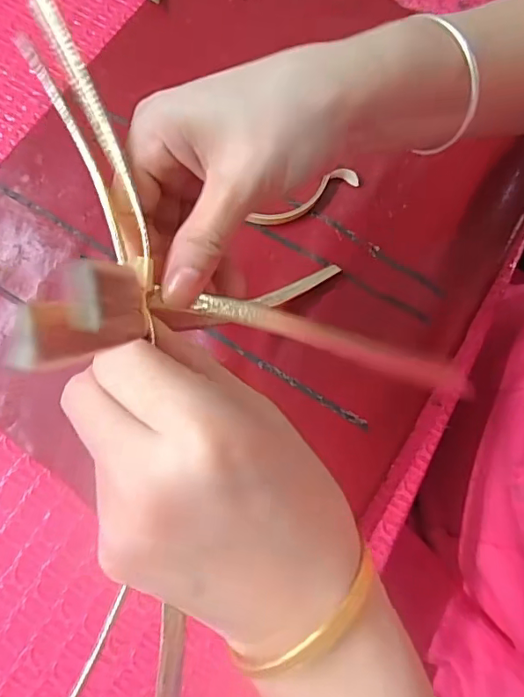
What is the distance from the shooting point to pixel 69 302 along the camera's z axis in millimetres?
310

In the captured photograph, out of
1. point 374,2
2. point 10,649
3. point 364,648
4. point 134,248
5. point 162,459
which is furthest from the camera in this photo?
point 374,2

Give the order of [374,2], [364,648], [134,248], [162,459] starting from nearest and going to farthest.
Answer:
[162,459], [364,648], [134,248], [374,2]

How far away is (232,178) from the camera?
0.173m

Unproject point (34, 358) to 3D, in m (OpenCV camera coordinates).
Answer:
(-0.135, 0.004, 0.306)

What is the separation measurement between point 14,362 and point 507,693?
1.336ft

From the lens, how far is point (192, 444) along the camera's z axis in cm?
12.8

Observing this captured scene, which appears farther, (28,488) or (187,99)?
(28,488)

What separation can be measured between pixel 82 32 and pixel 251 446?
380mm

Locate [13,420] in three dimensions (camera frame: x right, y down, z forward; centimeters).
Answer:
(-14.3, 3.9, 30.1)

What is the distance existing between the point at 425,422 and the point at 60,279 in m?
0.243

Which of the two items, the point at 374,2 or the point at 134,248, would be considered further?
the point at 374,2

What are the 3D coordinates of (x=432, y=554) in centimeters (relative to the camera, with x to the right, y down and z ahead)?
(12.8, 15.2, 42.0)

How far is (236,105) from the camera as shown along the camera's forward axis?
170 millimetres

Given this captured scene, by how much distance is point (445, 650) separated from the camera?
0.396 meters

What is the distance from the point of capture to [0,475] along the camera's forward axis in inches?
12.34

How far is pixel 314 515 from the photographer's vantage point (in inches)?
6.00

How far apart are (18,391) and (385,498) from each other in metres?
0.225

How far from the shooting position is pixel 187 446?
0.420 feet

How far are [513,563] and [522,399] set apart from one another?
0.105 meters

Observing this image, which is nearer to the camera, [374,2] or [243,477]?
[243,477]

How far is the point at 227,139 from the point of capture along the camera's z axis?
171 millimetres

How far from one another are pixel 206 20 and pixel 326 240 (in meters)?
0.192
